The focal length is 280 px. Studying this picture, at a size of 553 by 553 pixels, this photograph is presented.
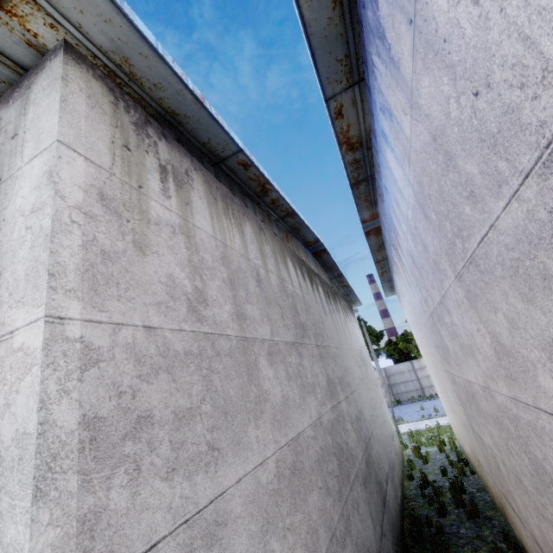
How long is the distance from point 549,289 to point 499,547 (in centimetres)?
881

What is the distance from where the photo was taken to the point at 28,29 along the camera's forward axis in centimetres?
242

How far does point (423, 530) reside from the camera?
7777mm

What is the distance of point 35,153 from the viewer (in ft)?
7.09

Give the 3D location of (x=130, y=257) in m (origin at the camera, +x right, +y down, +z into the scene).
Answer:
(-1.22, -0.16, 2.31)

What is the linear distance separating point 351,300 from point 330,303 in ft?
20.0

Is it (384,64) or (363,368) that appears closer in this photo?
(384,64)

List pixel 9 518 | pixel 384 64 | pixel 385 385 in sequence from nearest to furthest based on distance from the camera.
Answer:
pixel 9 518
pixel 384 64
pixel 385 385

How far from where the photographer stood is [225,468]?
2430 mm

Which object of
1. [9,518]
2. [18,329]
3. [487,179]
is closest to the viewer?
[9,518]

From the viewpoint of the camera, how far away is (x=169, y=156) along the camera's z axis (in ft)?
11.4

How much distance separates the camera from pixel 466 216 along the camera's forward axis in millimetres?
2309

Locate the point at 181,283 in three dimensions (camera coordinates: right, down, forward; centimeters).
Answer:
(-96, 7, 279)

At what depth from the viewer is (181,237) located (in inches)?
121

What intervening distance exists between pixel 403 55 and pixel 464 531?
1071cm

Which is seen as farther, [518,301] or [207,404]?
[207,404]

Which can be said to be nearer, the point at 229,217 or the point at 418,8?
the point at 418,8

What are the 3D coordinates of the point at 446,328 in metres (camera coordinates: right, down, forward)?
(3.12, 0.96, 5.09)

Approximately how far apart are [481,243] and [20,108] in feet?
13.8

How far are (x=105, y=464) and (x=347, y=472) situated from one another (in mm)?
5171

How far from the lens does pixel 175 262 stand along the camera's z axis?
2838 millimetres

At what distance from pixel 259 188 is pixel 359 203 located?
3.24 m

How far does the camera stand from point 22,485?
131 cm
